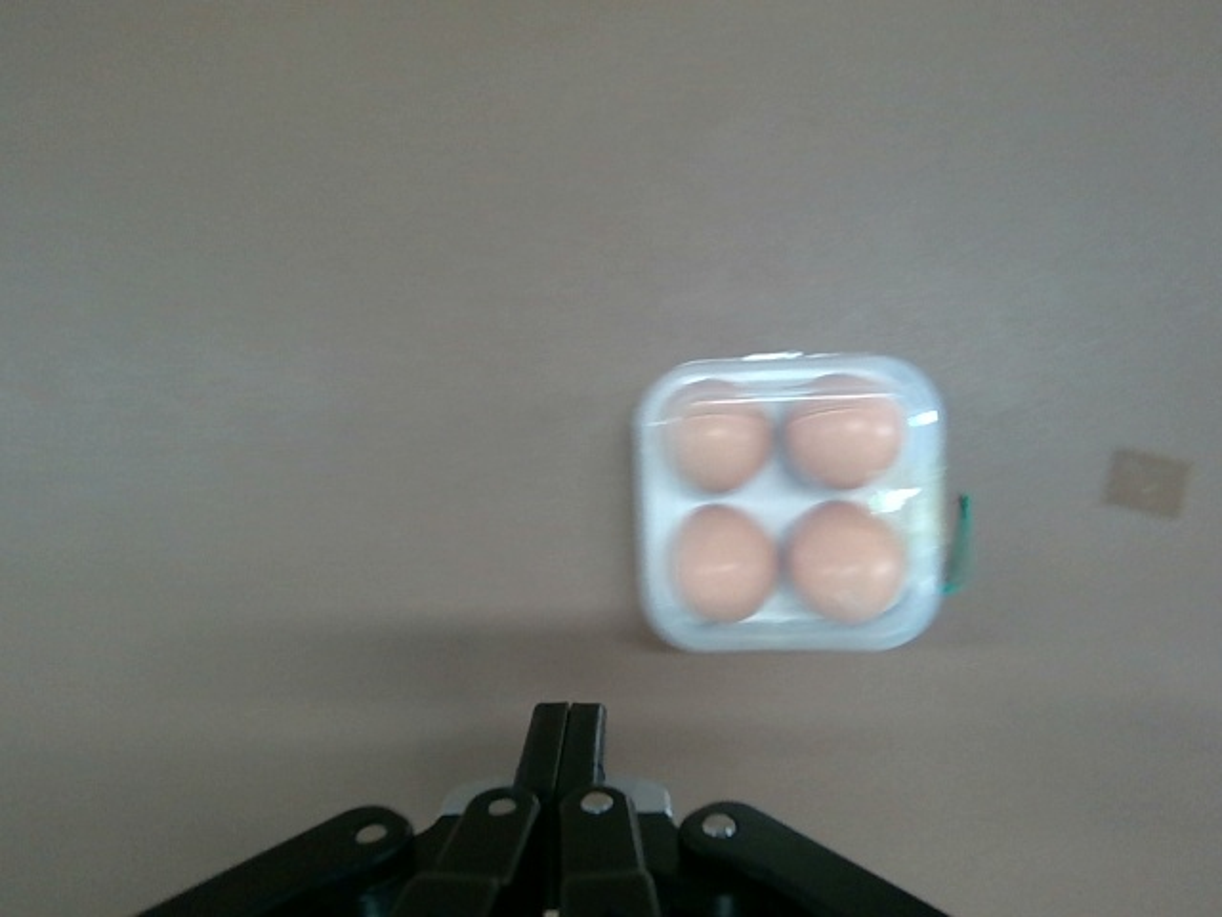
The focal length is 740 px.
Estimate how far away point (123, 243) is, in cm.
33.8
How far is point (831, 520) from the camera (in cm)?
25.6
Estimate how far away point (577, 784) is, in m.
0.127
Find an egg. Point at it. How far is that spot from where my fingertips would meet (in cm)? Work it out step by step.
Where the fingertips would meet: pixel (570, 746), depth ≈ 16.4 cm
Egg: pixel (722, 558), depth ≈ 25.4 cm
Forward = object depth − fingertip depth = 25.4 − 16.4 = 9.0 cm
Right of the fingertips ≈ 4.7 cm
Down from the fingertips ≈ -3.1 cm
Total distance = √(forward² + right² + down²) = √(9.0² + 4.7² + (-3.1)²) = 10.6 cm
